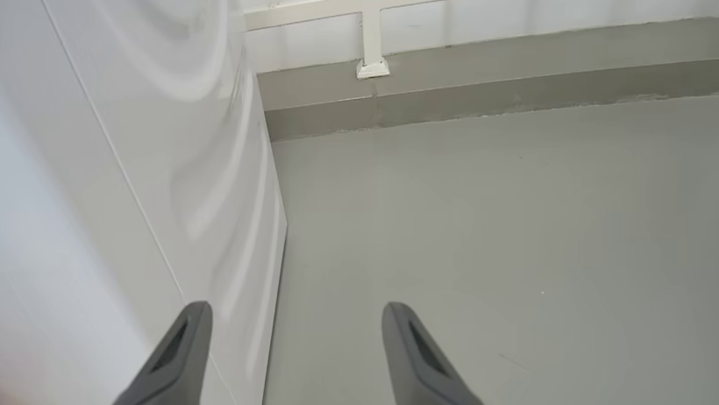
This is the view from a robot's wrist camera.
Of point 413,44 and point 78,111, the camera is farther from point 413,44.
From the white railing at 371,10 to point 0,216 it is 34.1in.
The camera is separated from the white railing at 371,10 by 36.1in.
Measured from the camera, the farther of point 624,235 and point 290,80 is point 290,80.
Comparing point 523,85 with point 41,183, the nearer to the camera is point 41,183.
